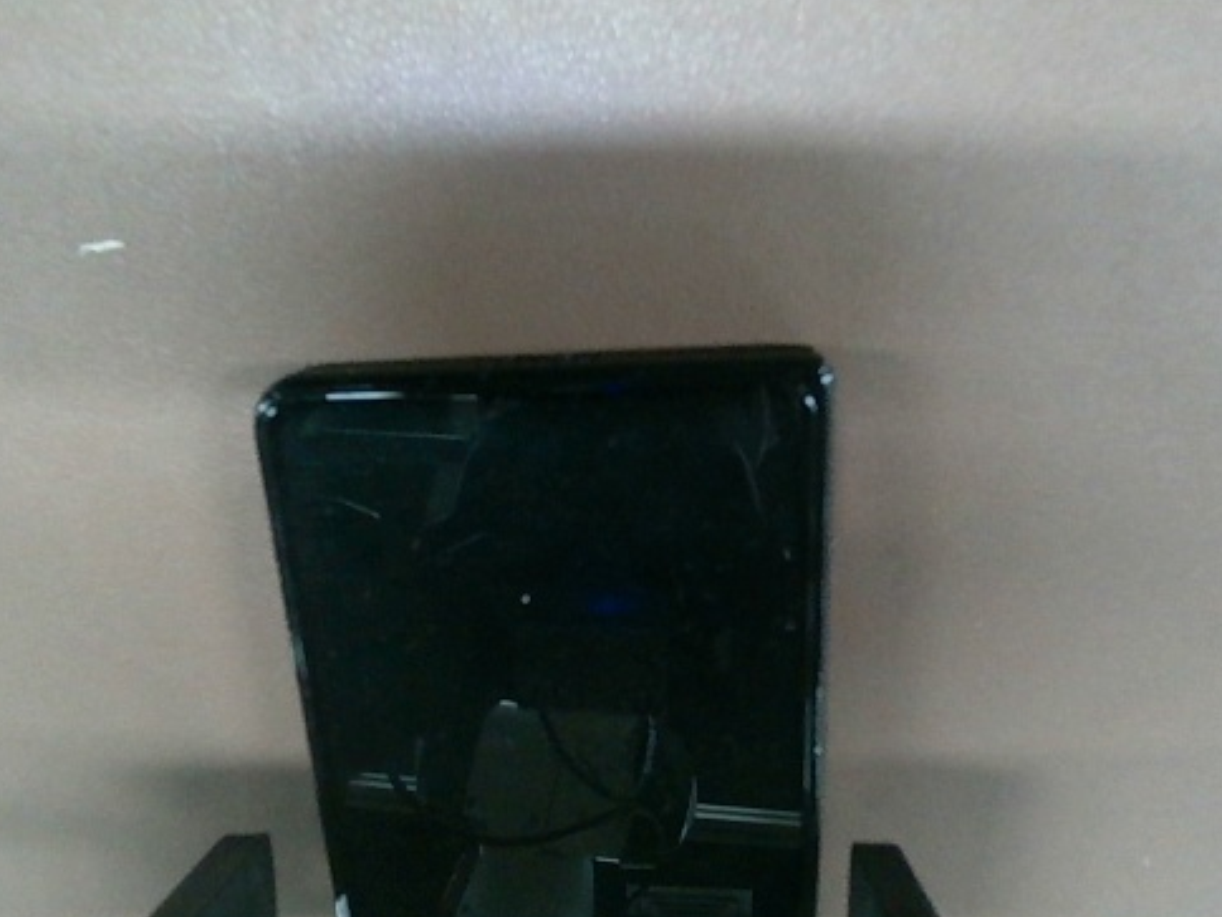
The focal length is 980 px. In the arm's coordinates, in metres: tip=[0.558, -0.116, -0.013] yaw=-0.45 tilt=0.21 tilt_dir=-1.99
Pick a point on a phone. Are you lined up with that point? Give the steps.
Phone: pixel (554, 562)
Spot straight below the gripper: (570, 864)
Error right in the picture ≈ 0.001 m
Error up in the picture ≈ 0.064 m
Picture right, in the arm's axes = (cos(yaw), sin(yaw)) = (cos(-0.45), sin(-0.45)) = (0.900, -0.435)
Picture up, in the arm's axes = (-sin(yaw), cos(yaw)) = (0.435, 0.900)
Move = error right × picture right + error up × picture up = 0.001 × (0.900, -0.435) + 0.064 × (0.435, 0.900) = (0.029, 0.057) m
Goal = tip + move = (0.558, -0.116) + (0.029, 0.057) = (0.587, -0.059) m
Length of the move = √(0.029² + 0.057²) = 0.064 m
Lined up (within 0.02 m)? 0.064 ≥ 0.02, so no
